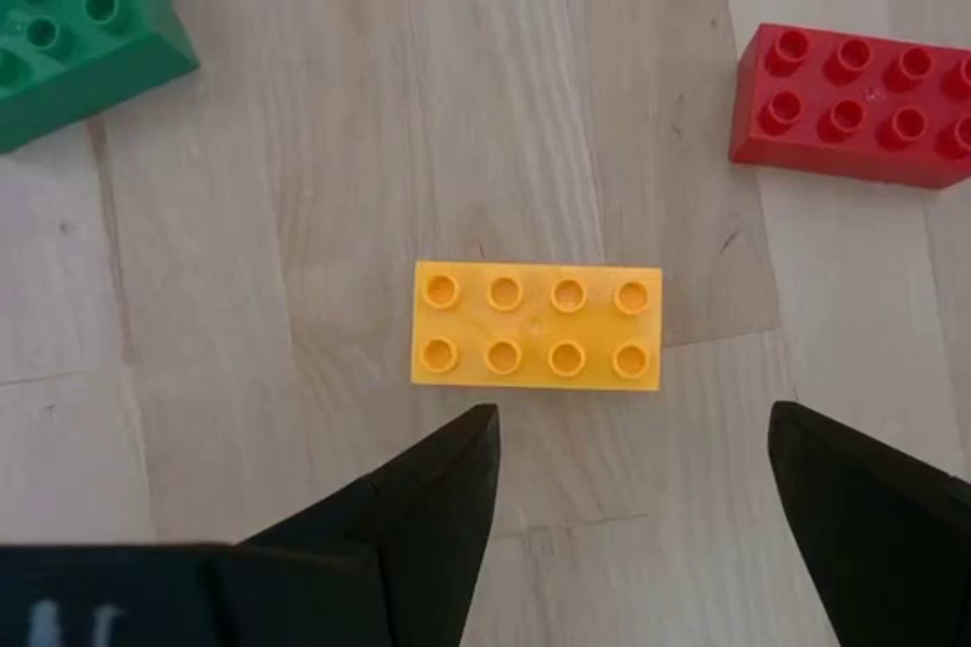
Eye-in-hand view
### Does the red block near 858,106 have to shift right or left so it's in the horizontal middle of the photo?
Left.

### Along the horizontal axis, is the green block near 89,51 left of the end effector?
Yes.

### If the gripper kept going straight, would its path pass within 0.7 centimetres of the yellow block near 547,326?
No.

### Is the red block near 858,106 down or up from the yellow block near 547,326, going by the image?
Up.

